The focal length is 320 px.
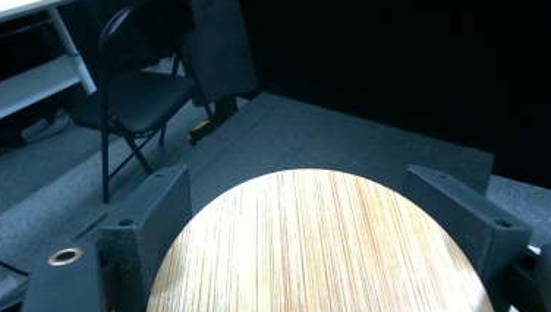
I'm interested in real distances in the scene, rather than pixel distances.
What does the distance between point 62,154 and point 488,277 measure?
1.973 metres

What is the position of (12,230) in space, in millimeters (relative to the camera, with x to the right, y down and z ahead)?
(-1083, 308, 1259)

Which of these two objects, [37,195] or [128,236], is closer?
[128,236]

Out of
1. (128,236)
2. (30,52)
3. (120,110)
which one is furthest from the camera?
(30,52)

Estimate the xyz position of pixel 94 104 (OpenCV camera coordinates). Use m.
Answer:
(-0.693, -0.196, 1.193)

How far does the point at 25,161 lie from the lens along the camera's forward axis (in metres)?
1.620

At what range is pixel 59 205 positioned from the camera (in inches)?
53.51

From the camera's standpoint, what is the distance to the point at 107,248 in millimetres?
65

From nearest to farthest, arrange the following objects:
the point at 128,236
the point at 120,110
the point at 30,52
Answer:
the point at 128,236 < the point at 120,110 < the point at 30,52

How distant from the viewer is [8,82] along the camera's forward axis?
5.038 ft

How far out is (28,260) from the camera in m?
1.145

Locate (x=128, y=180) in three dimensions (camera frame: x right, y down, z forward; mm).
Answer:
(-684, 116, 1448)

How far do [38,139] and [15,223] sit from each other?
25.92 inches

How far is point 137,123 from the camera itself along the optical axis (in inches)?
41.11

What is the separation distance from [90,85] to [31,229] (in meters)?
0.872

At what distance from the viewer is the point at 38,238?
1225 mm

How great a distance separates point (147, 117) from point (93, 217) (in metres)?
0.558

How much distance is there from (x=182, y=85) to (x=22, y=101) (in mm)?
967

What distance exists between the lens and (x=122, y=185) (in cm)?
142.9

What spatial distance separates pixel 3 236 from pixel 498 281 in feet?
5.473

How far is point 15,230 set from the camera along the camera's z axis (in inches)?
49.54

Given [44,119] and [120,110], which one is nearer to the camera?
[120,110]
